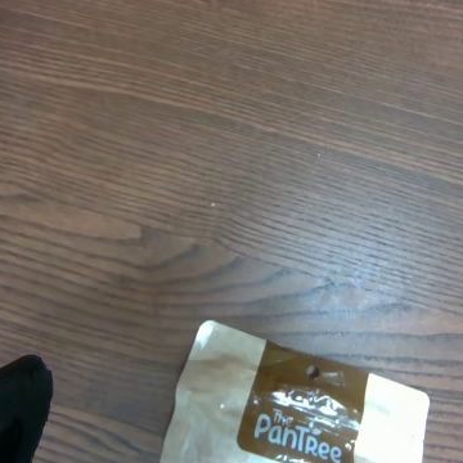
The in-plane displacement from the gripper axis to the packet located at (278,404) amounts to 1.0 centimeters to the right and 13.0 centimeters down.
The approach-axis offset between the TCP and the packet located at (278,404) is 10.8 centimeters.
